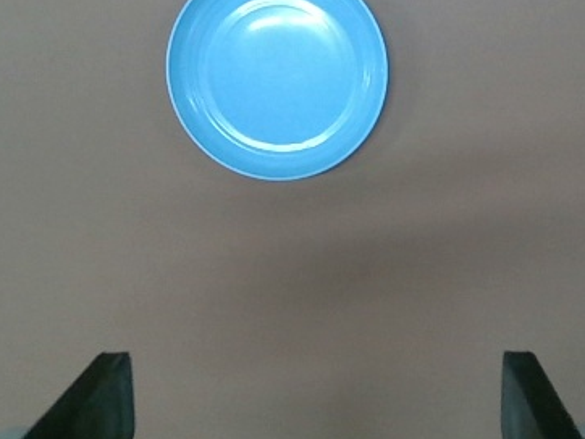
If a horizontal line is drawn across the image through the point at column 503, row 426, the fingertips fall above it.
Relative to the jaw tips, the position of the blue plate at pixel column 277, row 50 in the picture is higher.
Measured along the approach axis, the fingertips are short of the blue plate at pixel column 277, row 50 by 41.7 centimeters.
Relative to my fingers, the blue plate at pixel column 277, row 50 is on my left.
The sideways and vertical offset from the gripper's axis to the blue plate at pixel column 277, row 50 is 6.5 centimeters to the left and 9.8 centimeters up.
